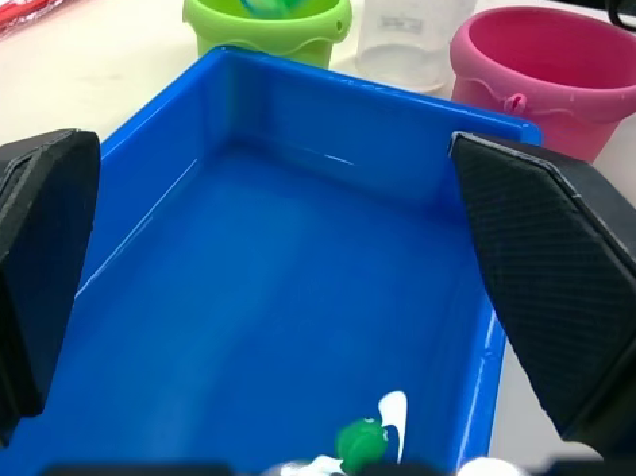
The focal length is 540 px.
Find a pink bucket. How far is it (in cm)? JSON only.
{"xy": [566, 72], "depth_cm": 35.1}
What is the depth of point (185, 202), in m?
0.321
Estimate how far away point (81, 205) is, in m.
0.085
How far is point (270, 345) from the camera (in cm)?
25.0
